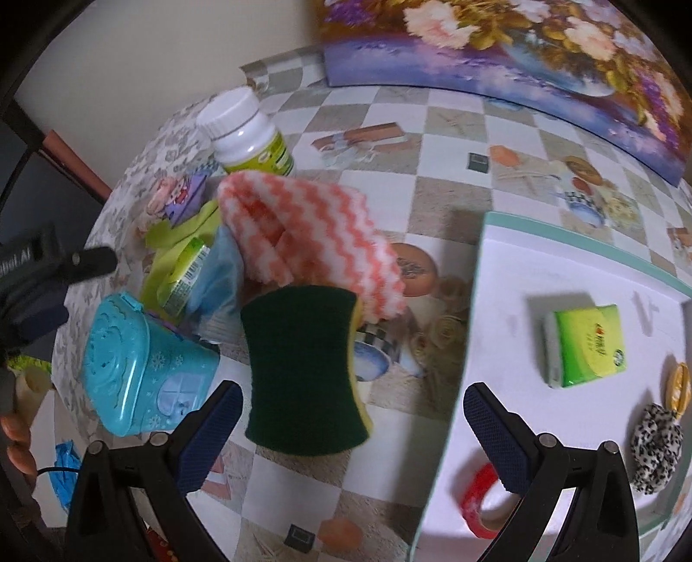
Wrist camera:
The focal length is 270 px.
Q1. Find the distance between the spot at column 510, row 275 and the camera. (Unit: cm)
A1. 16.0 centimeters.

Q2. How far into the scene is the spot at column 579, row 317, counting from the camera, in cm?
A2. It's 11.9 centimeters away.

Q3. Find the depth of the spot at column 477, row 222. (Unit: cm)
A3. The camera is 18.1 centimeters from the spot at column 477, row 222.

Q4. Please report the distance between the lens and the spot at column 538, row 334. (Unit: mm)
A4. Around 145 millimeters.

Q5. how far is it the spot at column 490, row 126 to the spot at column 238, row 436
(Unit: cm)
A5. approx 37.7 centimeters

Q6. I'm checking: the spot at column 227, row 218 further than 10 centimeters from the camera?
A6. yes

